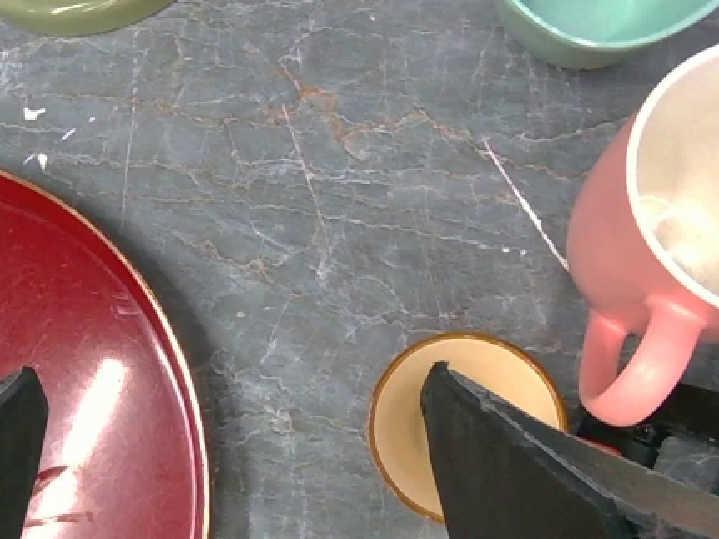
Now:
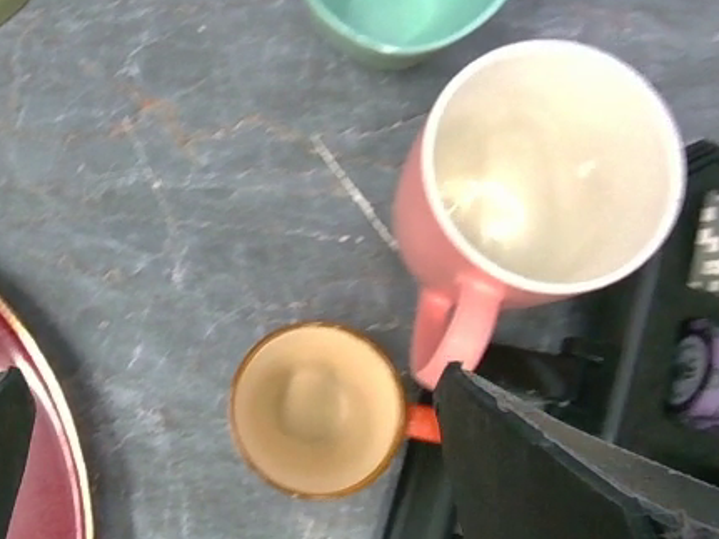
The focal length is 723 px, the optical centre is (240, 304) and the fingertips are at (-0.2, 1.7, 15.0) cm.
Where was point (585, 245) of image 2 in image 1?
out of view
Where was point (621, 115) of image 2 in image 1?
out of view
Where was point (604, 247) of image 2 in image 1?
out of view
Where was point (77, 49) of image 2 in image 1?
[241, 33]
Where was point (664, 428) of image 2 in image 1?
out of view
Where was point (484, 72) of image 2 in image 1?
[706, 67]
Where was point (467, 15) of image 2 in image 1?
[679, 12]
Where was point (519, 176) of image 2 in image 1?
out of view
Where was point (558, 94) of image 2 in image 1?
out of view
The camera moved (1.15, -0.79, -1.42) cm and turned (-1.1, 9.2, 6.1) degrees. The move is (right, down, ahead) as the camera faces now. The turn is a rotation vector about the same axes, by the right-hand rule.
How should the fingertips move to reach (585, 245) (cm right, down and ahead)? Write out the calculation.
Match in image 1: out of view, so can't triangulate
Depth ≈ 26.6 cm
Right of the camera = (x - centre x) × depth / focal length = (585 - 240) × 26.6 / 723 = 12.7 cm
Down from the camera = (y - centre y) × depth / focal length = (245 - 304) × 26.6 / 723 = -2.2 cm
Offset = (right, down, depth) - fingertips = (12.7, -2.2, 26.6) - (-0.2, 1.7, 15.0) = (12.9, -3.9, 11.6) cm
Is that point where the fingertips would close? no
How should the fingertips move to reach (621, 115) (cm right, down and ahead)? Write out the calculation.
Match in image 1: out of view, so can't triangulate
Depth ≈ 23.6 cm
Right of the camera ≈ 12.6 cm
Down from the camera ≈ -6.2 cm
Offset = (right, down, depth) - fingertips = (12.6, -6.2, 23.6) - (-0.2, 1.7, 15.0) = (12.8, -7.9, 8.6) cm
Is that point where the fingertips would close? no
